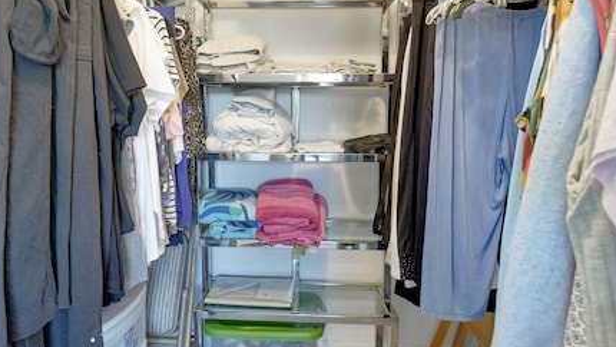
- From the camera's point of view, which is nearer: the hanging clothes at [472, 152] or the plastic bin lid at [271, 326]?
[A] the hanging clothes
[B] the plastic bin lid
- [A] the hanging clothes
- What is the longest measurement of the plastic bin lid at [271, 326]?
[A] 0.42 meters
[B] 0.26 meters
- [A] 0.42 meters
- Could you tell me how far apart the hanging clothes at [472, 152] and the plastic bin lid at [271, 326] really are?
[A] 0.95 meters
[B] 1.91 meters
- [A] 0.95 meters
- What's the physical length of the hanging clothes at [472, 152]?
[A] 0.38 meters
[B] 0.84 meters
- [B] 0.84 meters
